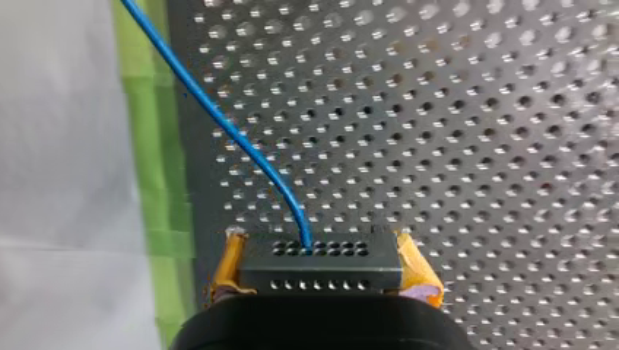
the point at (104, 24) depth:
0.318 m
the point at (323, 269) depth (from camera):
0.109 m
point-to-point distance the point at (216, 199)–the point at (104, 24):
0.150 m
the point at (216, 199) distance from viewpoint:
0.351 m
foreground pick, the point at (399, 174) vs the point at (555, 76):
the point at (555, 76)
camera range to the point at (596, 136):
0.283 m
